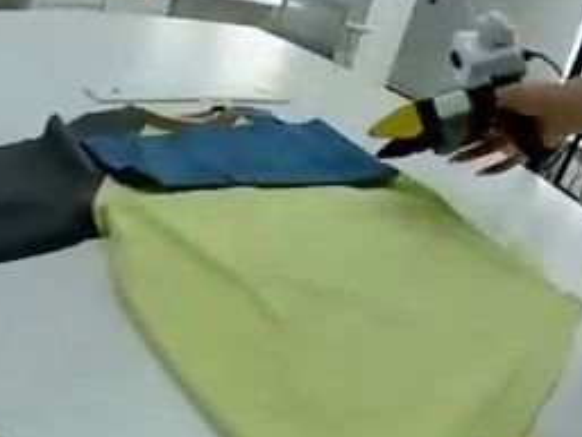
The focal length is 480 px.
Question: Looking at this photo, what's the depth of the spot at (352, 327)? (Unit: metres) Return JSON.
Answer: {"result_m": 0.273}

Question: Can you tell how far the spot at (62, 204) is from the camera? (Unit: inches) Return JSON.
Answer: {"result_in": 11.1}

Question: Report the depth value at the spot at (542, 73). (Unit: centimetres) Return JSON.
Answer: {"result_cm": 434.2}

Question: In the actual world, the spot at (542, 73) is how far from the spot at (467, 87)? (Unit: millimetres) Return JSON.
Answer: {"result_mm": 4806}

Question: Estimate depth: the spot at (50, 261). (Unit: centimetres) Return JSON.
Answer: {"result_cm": 24.2}

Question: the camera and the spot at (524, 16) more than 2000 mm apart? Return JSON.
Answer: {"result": true}

